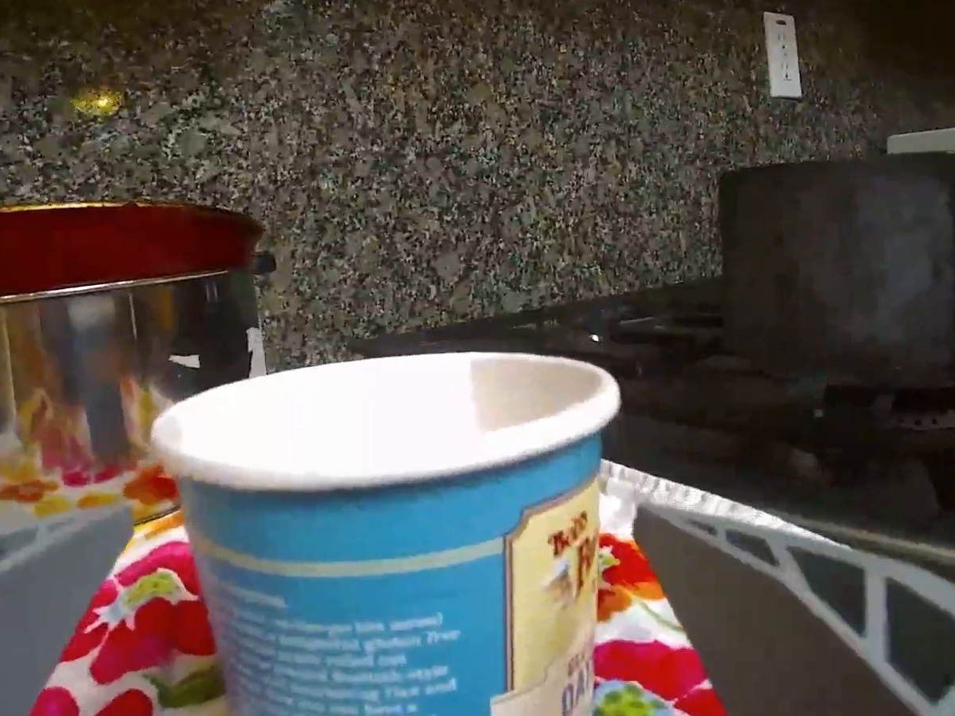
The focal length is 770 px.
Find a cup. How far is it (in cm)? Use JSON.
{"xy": [392, 515], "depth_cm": 11.0}
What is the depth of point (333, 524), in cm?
11.2
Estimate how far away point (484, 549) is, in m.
0.114
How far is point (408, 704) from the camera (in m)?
0.117
